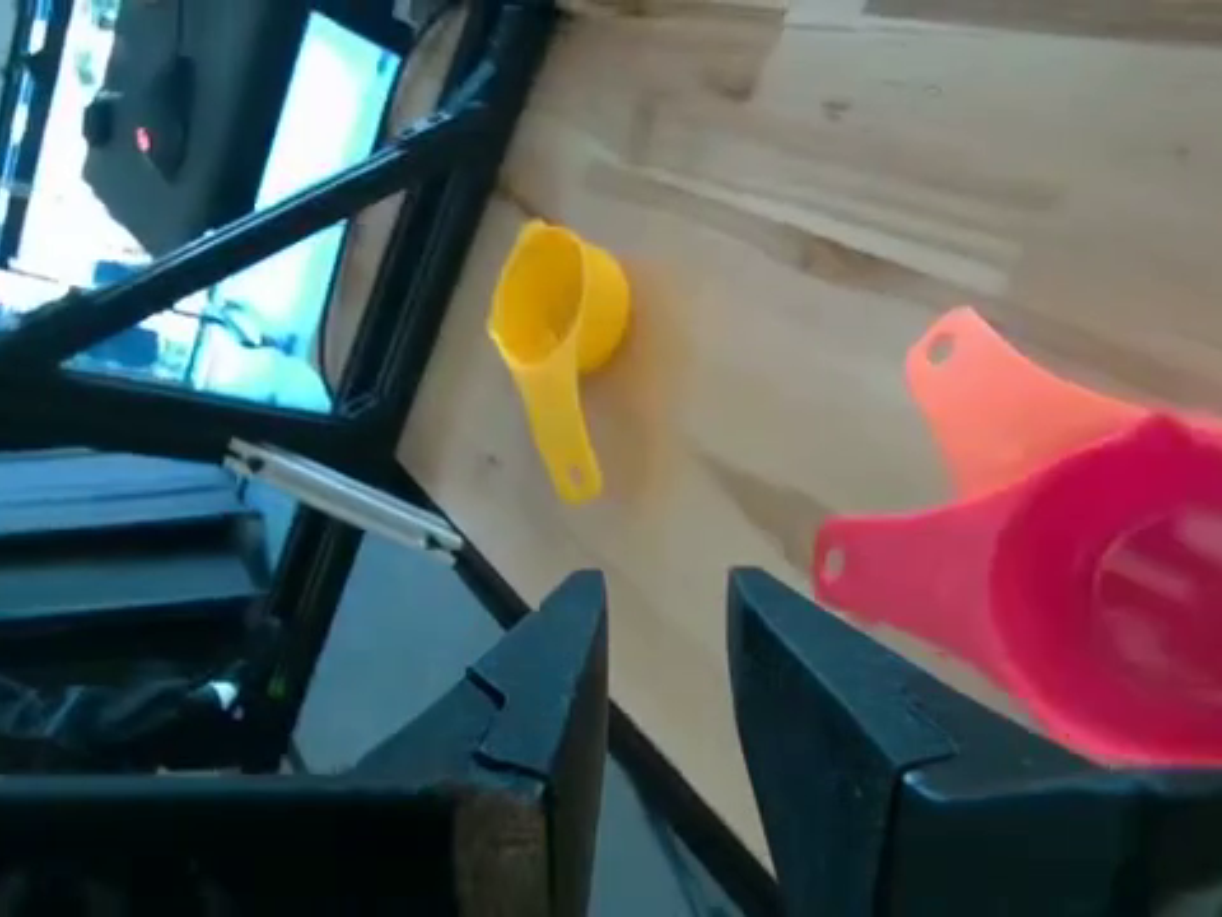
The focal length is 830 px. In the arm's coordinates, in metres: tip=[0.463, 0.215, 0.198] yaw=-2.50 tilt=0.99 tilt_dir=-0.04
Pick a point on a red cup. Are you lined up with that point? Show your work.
Red cup: pixel (1179, 599)
Going straight down, the gripper lands at: (1139, 613)
Offset right in the image ≈ 0.010 m
Offset up in the image ≈ 0.004 m
Image right, in the arm's axes = (cos(yaw), sin(yaw)) = (cos(-2.50), sin(-2.50)) = (-0.801, -0.598)
Image up, in the arm's axes = (-sin(yaw), cos(yaw)) = (0.598, -0.801)
Move = offset right × image right + offset up × image up = 0.010 × (-0.801, -0.598) + 0.004 × (0.598, -0.801) = (-0.006, -0.009) m
Target = tip + move = (0.463, 0.215) + (-0.006, -0.009) = (0.457, 0.206) m
Length of the move = √((-0.006)² + (-0.009)²) = 0.011 m
Lined up (within 0.02 m)? 0.011 < 0.02, so yes
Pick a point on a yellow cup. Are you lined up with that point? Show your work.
Yellow cup: pixel (561, 322)
Going straight down, the gripper lands at: (1139, 613)
Offset right in the image ≈ -0.245 m
Offset up in the image ≈ 0.152 m
Image right, in the arm's axes = (cos(yaw), sin(yaw)) = (cos(-2.50), sin(-2.50)) = (-0.801, -0.598)
Image up, in the arm's axes = (-sin(yaw), cos(yaw)) = (0.598, -0.801)
Move = offset right × image right + offset up × image up = -0.245 × (-0.801, -0.598) + 0.152 × (0.598, -0.801) = (0.287, 0.025) m
Target = tip + move = (0.463, 0.215) + (0.287, 0.025) = (0.750, 0.240) m
Length of the move = √(0.287² + 0.025²) = 0.288 m
Lined up (within 0.02 m)? 0.288 ≥ 0.02, so no
